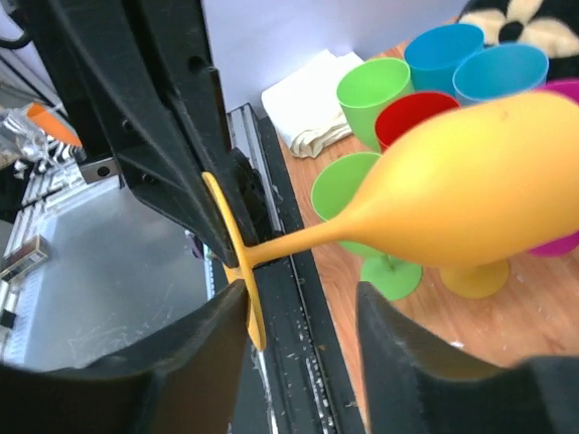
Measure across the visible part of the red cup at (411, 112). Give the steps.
Actual size ~ 7.5 cm
Edges: (375, 134), (442, 94)
Apparent size = sqrt((442 - 375)**2 + (134 - 94)**2) = 78 px
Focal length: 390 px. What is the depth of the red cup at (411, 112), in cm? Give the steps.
Distance = focal length * actual size / apparent size = 390 * 7.5 / 78 = 37.5 cm
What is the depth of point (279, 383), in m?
0.45
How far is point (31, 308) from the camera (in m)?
0.68
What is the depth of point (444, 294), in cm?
44.1
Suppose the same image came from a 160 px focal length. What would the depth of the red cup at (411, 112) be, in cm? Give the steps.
Distance = focal length * actual size / apparent size = 160 * 7.5 / 78 = 15.4 cm
